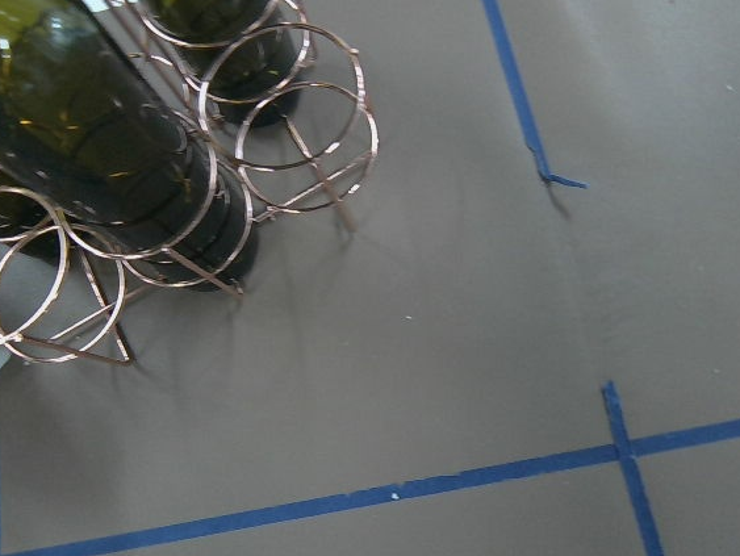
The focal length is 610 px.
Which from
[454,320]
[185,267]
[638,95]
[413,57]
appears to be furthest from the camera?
[413,57]

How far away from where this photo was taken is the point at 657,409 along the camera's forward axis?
1.193 ft

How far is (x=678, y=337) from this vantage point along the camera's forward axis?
373mm

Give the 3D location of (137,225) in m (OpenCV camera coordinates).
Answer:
(-0.121, -0.027, 0.315)

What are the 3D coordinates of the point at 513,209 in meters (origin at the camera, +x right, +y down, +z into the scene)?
(0.095, -0.045, 0.406)

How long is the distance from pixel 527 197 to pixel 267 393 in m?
0.21

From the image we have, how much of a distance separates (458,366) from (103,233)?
0.725 ft

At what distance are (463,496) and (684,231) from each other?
215 millimetres

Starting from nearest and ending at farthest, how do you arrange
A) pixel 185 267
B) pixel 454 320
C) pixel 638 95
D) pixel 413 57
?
pixel 185 267 → pixel 454 320 → pixel 638 95 → pixel 413 57

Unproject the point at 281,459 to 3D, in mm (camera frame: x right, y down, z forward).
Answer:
(-55, 114, 381)

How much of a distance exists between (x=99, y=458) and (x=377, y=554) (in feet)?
0.63

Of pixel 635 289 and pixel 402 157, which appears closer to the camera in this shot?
pixel 635 289

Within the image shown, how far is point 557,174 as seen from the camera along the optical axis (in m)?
0.41

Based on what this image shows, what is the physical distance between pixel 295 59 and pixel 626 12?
0.23m

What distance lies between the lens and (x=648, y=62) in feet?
1.38

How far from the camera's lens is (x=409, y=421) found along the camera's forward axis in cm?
37.8

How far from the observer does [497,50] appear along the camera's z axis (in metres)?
0.44

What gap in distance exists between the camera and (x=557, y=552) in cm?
35.0

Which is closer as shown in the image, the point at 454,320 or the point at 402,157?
the point at 454,320

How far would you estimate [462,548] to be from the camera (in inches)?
14.04

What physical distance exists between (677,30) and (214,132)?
33.2 centimetres

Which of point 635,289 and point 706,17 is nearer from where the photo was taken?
point 635,289

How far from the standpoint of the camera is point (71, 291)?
42.7 cm
